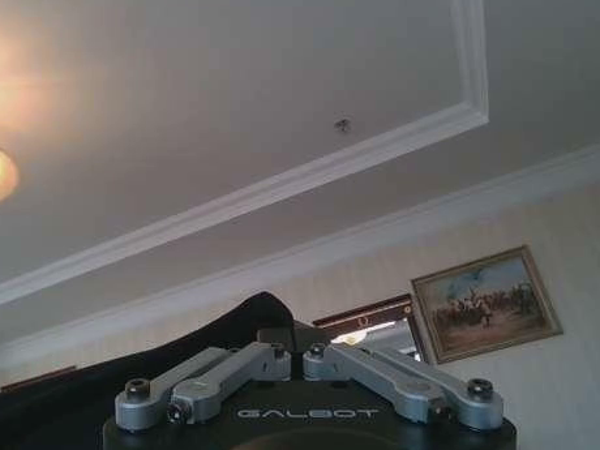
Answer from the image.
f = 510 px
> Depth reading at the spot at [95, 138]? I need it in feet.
7.7 feet.
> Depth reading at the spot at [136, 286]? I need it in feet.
13.2 feet.
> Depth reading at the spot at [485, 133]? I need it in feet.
9.9 feet.
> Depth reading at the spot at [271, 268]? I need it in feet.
13.5 feet.
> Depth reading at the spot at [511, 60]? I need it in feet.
7.8 feet.
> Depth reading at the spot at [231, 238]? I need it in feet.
11.6 feet.
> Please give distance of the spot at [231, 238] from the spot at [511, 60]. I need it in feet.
6.7 feet.
